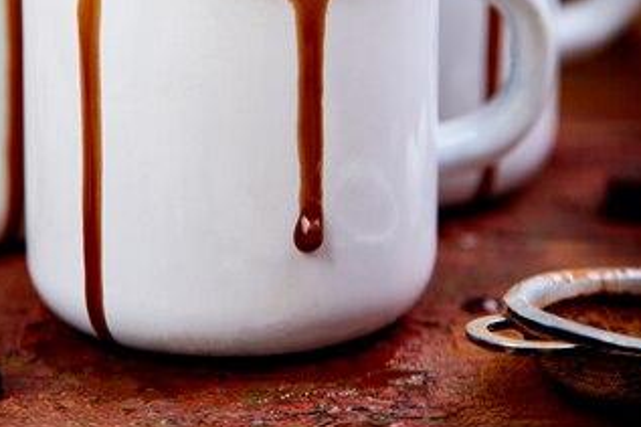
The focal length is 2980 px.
[request] How far from the camera would you say the white enamel mug near <249, 126> is? Reply in plain English.
[reply] 557 mm from the camera.
[request] distance camera the chocolate syrup drip near <94, 134>
Reply in plain English.
[reply] 567 mm, roughly.
[request] Camera distance of the spot at pixel <217, 132>? Reply in plain English.
[reply] Approximately 557 mm.
[request] What's the z-distance of the spot at pixel <375, 122> from the camera? Reply in plain English.
[reply] About 568 mm from the camera.
[request] Please report the distance between the lens and the mug handle near <522, 59>. Reply in plain English.
[reply] Roughly 608 mm from the viewpoint.
